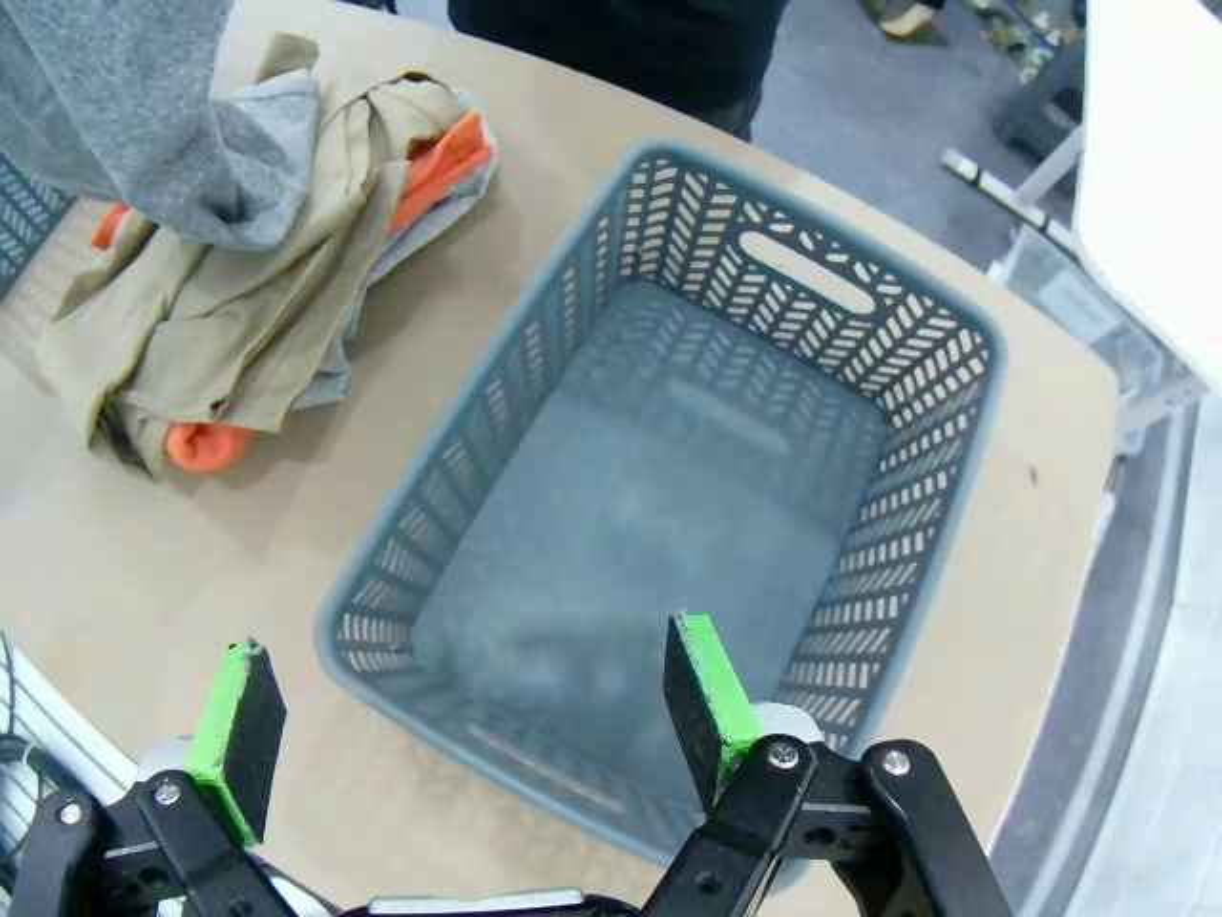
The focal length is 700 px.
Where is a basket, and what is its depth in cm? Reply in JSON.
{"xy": [722, 415], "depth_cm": 42.5}
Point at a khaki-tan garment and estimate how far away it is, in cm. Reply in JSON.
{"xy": [176, 329], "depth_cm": 32.4}
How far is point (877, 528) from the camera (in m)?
0.37
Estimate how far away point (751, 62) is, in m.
0.59
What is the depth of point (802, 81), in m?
1.68
